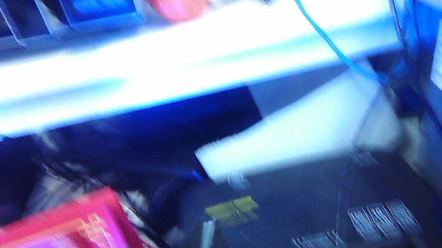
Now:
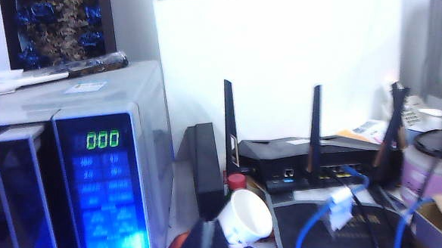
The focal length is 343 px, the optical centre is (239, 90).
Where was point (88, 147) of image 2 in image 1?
out of view
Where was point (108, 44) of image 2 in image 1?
out of view
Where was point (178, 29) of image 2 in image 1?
out of view
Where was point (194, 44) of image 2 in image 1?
out of view
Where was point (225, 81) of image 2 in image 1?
out of view
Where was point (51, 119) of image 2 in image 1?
out of view
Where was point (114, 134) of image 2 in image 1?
out of view
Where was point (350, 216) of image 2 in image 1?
out of view
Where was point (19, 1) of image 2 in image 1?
out of view
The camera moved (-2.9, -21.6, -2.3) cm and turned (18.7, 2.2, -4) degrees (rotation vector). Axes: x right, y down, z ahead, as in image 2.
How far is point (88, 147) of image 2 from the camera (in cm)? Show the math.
In image 1: out of view, so can't triangulate
Depth by eye ≈ 34.9 cm
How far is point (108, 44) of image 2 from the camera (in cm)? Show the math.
In image 1: out of view, so can't triangulate
Depth by eye ≈ 79.6 cm
